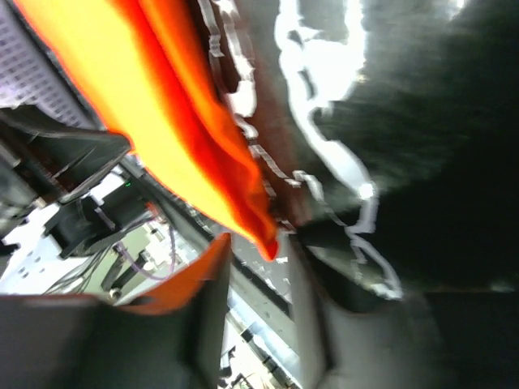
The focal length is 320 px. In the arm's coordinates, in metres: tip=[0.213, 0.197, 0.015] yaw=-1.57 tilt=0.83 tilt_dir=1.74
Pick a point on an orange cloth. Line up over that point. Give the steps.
Orange cloth: pixel (130, 53)
Spot straight below the gripper: (260, 238)
Offset right in the image ≈ -0.056 m
Offset up in the image ≈ 0.072 m
Image right, in the arm's axes = (cos(yaw), sin(yaw)) = (cos(-1.57), sin(-1.57)) = (0.001, -1.000)
Image up, in the arm's axes = (-sin(yaw), cos(yaw)) = (1.000, 0.001)
Move = offset right * image right + offset up * image up = -0.056 * (0.001, -1.000) + 0.072 * (1.000, 0.001) = (0.072, 0.056) m
Target = tip + move = (0.213, 0.197) + (0.072, 0.056) = (0.285, 0.253) m
Distance to move = sqrt(0.072^2 + 0.056^2) = 0.091 m
Already lined up (within 0.02 m)? 0.091 >= 0.02, so no
